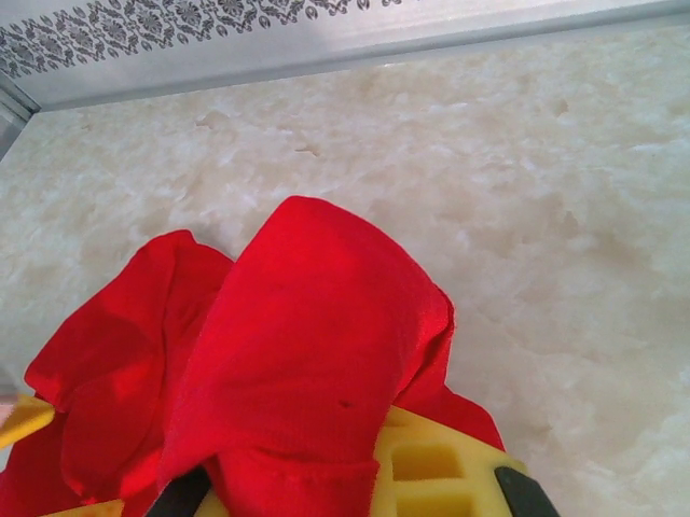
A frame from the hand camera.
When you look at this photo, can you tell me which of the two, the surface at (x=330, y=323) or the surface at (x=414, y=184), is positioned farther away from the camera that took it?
surface at (x=414, y=184)

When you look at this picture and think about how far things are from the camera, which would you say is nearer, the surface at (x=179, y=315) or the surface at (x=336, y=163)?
surface at (x=179, y=315)

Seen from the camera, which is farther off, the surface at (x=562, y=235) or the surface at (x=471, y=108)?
surface at (x=471, y=108)

